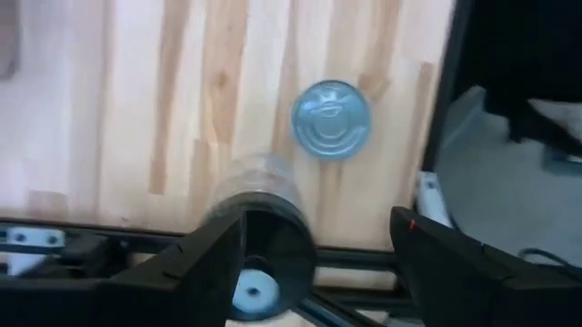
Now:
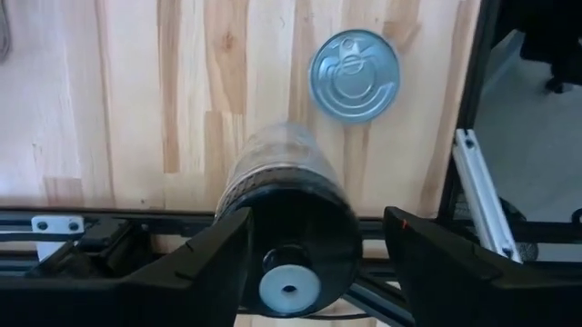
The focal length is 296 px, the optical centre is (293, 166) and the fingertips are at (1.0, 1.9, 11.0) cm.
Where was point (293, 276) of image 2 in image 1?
[258, 280]
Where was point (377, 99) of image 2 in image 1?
[351, 141]
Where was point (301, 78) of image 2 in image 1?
[284, 117]
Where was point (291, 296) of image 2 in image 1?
[255, 298]
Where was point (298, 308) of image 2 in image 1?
[260, 308]
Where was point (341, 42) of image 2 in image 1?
[322, 89]
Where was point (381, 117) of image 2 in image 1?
[353, 157]
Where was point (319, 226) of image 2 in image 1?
[283, 244]
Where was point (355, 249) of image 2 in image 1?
[311, 268]
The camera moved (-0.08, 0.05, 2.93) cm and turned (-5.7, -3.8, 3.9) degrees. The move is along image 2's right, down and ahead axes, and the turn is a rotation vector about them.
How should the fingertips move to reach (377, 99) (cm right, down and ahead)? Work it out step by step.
In image 1: (351, 141)
Lens distortion: small
Without the rotation = (351, 141) rotated by (5.7, 3.8, -3.9) degrees = (370, 106)
Parallax in x = 370 - 377 = -7 px, too small to triangulate
Depth by eye: about 27.9 cm
Right of the camera = (x - centre x) * depth / focal length = (377 - 293) * 27.9 / 296 = 7.9 cm
Down from the camera = (y - centre y) * depth / focal length = (99 - 166) * 27.9 / 296 = -6.3 cm
Offset = (right, down, depth) - fingertips = (7.9, -6.3, 27.9) - (1.0, 1.9, 11.0) = (6.9, -8.2, 16.9) cm
Would the fingertips close on that exact spot? no
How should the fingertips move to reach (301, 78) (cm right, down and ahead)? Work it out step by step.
In image 1: (284, 117)
Lens distortion: small
Without the rotation = (284, 117) rotated by (5.7, 3.8, -3.9) degrees = (299, 86)
Parallax in y = 86 - 78 = 8 px, too small to triangulate
Depth by eye: about 30.1 cm
Right of the camera = (x - centre x) * depth / focal length = (301 - 293) * 30.1 / 296 = 0.8 cm
Down from the camera = (y - centre y) * depth / focal length = (78 - 166) * 30.1 / 296 = -8.9 cm
Offset = (right, down, depth) - fingertips = (0.8, -8.9, 30.1) - (1.0, 1.9, 11.0) = (-0.2, -10.8, 19.1) cm
Would the fingertips close on that exact spot? no
